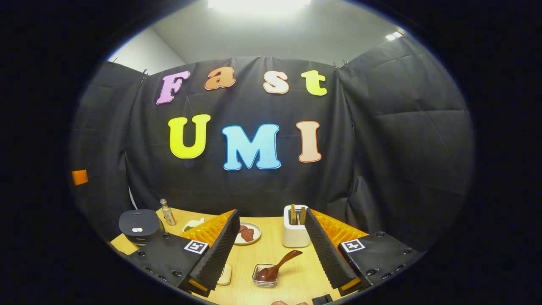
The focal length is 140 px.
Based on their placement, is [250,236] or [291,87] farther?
[291,87]

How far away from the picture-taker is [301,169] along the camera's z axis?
2.884 feet

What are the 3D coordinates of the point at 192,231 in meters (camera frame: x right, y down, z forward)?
(-0.065, 0.070, 0.080)

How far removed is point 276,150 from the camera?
0.855 meters

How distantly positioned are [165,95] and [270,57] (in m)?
0.941

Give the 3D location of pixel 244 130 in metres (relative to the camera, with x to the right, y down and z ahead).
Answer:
(-0.175, -0.181, 0.834)

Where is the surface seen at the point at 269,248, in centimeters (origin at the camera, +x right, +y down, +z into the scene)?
(-1.0, 47.4, 48.4)

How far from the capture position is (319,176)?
0.902 meters

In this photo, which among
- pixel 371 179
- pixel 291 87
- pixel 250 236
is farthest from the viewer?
pixel 291 87

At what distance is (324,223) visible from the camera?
103mm

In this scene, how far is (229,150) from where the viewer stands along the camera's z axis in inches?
31.86

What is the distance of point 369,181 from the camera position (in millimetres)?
734

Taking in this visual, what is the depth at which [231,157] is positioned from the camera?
0.813 meters

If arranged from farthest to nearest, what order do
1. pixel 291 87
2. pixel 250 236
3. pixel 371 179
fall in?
1. pixel 291 87
2. pixel 371 179
3. pixel 250 236

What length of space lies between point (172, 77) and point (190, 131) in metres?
0.666

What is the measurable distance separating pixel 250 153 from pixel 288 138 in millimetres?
269

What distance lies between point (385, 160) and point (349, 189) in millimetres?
395

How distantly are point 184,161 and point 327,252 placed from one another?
0.945 m

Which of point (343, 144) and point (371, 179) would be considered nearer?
point (371, 179)

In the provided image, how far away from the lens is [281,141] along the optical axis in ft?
2.825

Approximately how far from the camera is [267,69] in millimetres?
851

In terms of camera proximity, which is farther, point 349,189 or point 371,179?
point 349,189

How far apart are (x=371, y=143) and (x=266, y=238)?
2.940 feet
